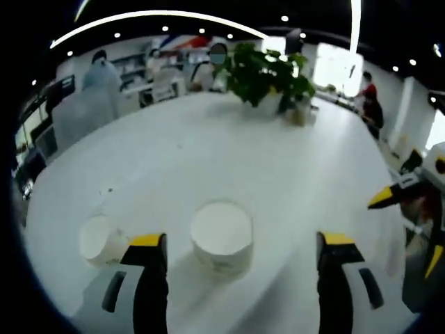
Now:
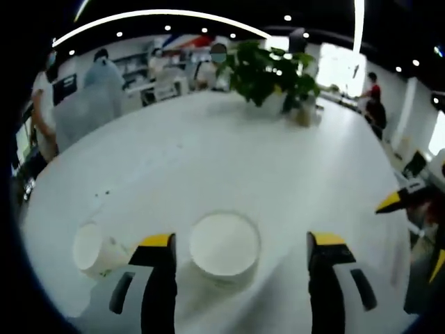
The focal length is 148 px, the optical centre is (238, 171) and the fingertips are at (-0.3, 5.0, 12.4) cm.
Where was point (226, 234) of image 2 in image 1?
[226, 221]
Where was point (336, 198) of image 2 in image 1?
[331, 196]
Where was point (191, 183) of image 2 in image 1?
[190, 180]
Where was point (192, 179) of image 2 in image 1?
[191, 177]
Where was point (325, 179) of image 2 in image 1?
[320, 177]
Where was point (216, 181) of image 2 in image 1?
[214, 179]
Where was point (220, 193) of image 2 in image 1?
[218, 189]
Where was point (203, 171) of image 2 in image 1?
[202, 169]
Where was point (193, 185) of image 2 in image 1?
[192, 182]
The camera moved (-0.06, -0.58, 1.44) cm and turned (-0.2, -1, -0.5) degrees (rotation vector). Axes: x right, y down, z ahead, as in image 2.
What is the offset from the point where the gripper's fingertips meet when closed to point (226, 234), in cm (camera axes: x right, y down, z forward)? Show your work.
Same point in image 1: (226, 221)
Lens distortion: too large to triangulate
Depth ≈ 10.0 cm
Right of the camera ≈ -0.9 cm
Down from the camera ≈ 4.5 cm
Offset = (right, down, depth) − fingertips = (-0.9, 4.5, 10.0) − (-0.3, 5.0, 12.4) = (-0.6, -0.5, -2.4) cm
If I closed now, would that point be between the fingertips? yes
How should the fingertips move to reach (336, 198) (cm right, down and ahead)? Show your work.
Same point in image 1: (331, 196)
Lens distortion: too large to triangulate
Depth ≈ 23.3 cm
Right of the camera ≈ 18.5 cm
Down from the camera ≈ 5.2 cm
Offset = (right, down, depth) − fingertips = (18.5, 5.2, 23.3) − (-0.3, 5.0, 12.4) = (18.8, 0.2, 10.9) cm
If I closed now, would that point be between the fingertips? no
